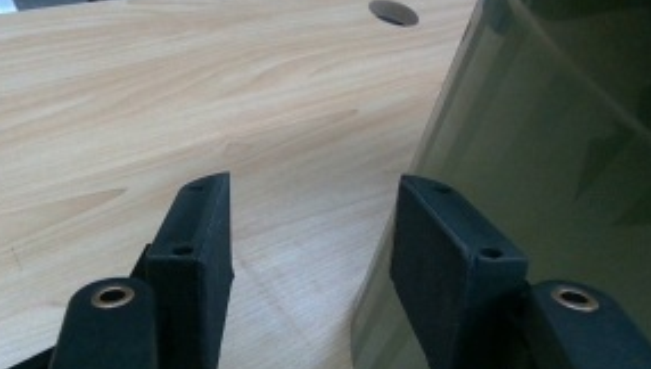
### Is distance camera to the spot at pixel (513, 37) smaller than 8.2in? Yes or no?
Yes

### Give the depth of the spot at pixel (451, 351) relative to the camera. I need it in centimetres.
8.1cm

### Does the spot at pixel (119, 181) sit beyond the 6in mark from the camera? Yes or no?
Yes

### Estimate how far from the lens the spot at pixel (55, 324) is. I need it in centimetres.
20.1cm

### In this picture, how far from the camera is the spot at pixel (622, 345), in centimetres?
6.5cm

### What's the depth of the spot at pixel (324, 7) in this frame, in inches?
18.2in

